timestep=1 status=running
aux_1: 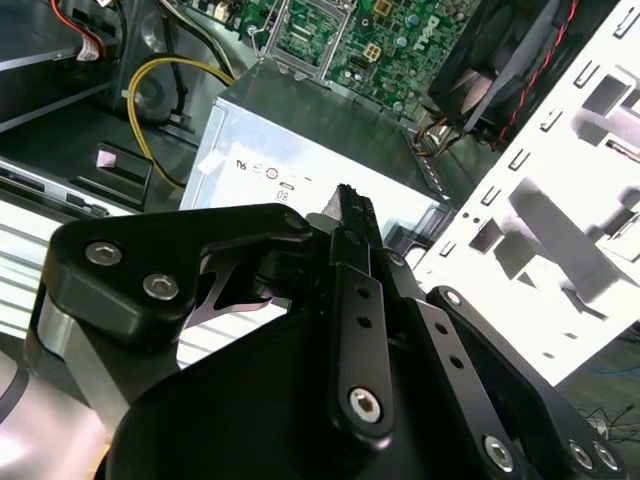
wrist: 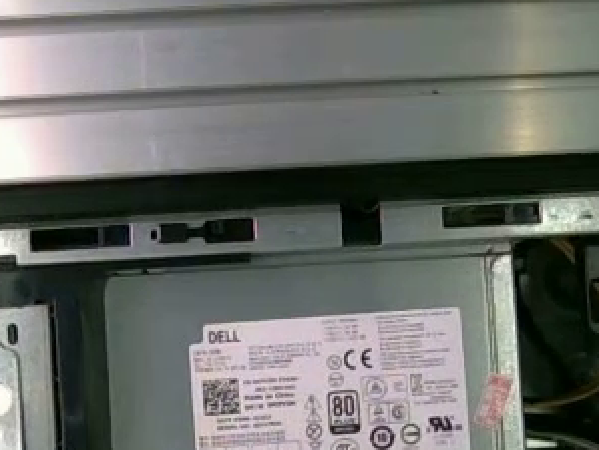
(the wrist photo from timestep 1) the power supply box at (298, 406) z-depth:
0.221 meters
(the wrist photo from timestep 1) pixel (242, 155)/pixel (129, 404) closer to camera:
pixel (129, 404)
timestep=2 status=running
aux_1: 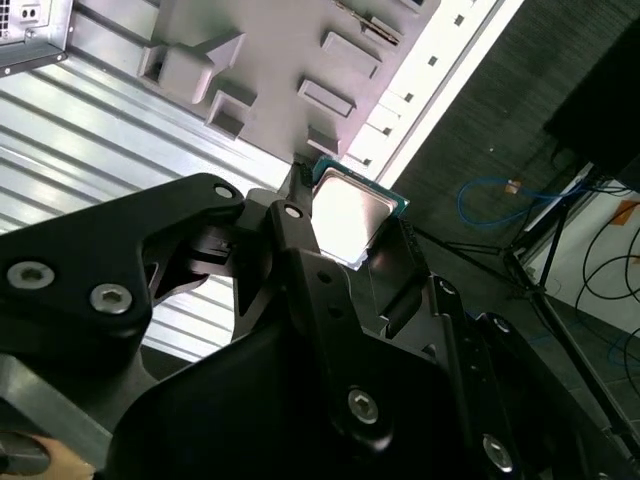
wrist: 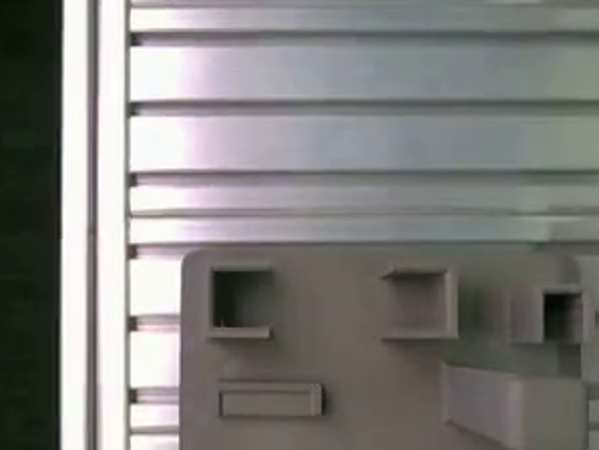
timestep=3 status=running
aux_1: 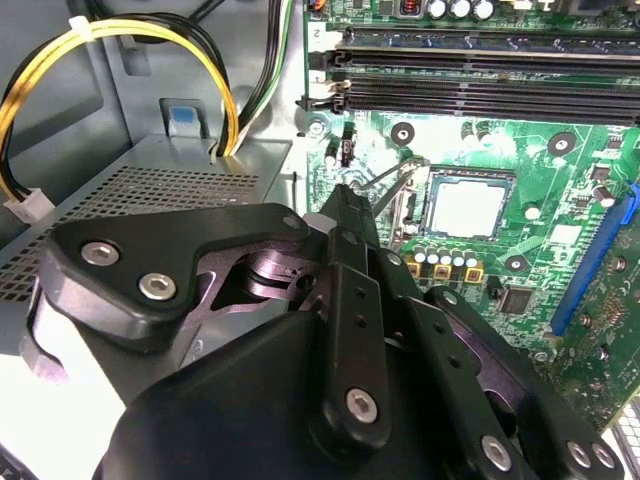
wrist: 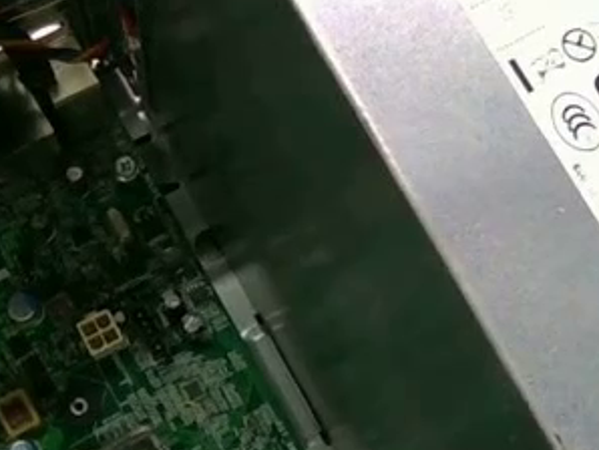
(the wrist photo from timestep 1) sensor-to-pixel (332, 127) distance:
0.395 meters
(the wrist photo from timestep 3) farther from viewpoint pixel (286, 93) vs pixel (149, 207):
pixel (149, 207)
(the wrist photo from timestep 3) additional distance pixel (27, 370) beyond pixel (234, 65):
0.082 meters
